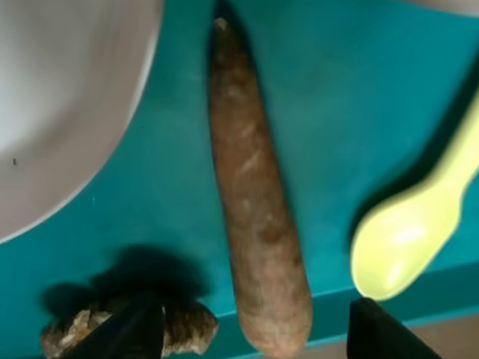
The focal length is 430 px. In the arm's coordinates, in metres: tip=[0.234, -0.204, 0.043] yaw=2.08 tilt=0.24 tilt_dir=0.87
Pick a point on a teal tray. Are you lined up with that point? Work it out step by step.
Teal tray: pixel (373, 60)
Spot straight below the gripper: (245, 218)
Gap right in the image: about 0.035 m
Gap up in the image: about 0.038 m
Image right, in the arm's axes = (cos(yaw), sin(yaw)) = (cos(2.08), sin(2.08)) = (-0.487, 0.873)
Image up, in the arm's axes = (-sin(yaw), cos(yaw)) = (-0.873, -0.487)
Move = gap right * image right + gap up * image up = 0.035 * (-0.487, 0.873) + 0.038 * (-0.873, -0.487) = (-0.050, 0.012) m
New position = tip + move = (0.234, -0.204) + (-0.050, 0.012) = (0.184, -0.192) m
Distance to move = sqrt((-0.050)^2 + 0.012^2) = 0.051 m
Lined up (within 0.02 m)? 0.051 >= 0.02, so no
